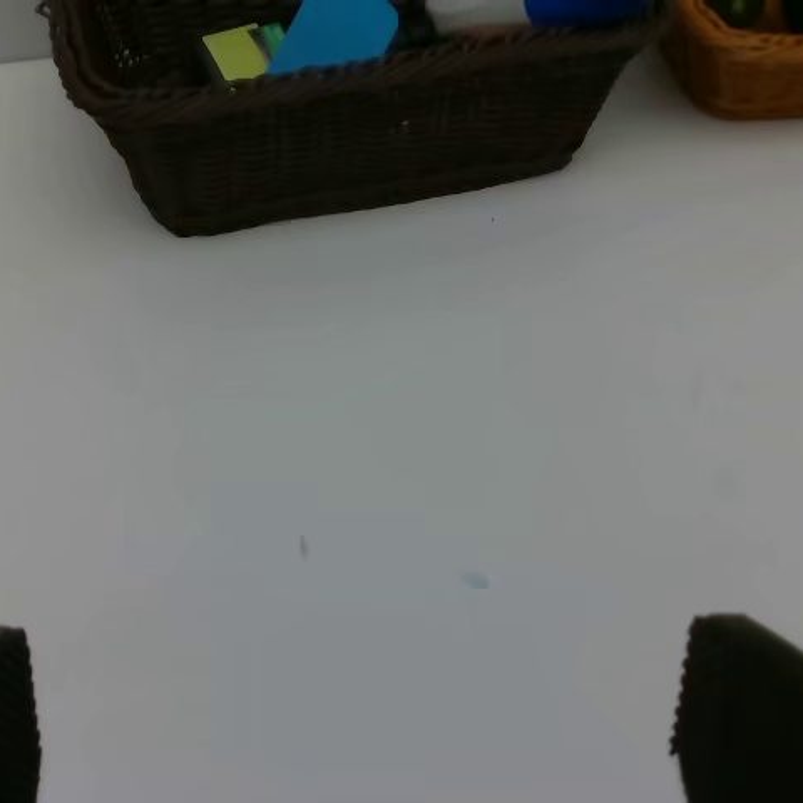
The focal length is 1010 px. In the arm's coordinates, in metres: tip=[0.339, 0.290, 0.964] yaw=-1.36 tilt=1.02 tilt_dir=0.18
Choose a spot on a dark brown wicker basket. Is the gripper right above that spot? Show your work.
Dark brown wicker basket: at (353, 144)
Going straight down, the gripper lands: below the image
Gap right in the image ≈ 0.024 m
Gap up in the image ≈ 0.342 m
Image right, in the arm's axes = (cos(yaw), sin(yaw)) = (cos(-1.36), sin(-1.36)) = (0.209, -0.978)
Image up, in the arm's axes = (-sin(yaw), cos(yaw)) = (0.978, 0.209)
Move = gap right * image right + gap up * image up = 0.024 * (0.209, -0.978) + 0.342 * (0.978, 0.209) = (0.339, 0.048) m
New position = tip + move = (0.339, 0.290) + (0.339, 0.048) = (0.678, 0.338) m
Length of the move = sqrt(0.339^2 + 0.048^2) = 0.342 m
Lined up (within 0.02 m)? 0.342 >= 0.02, so no
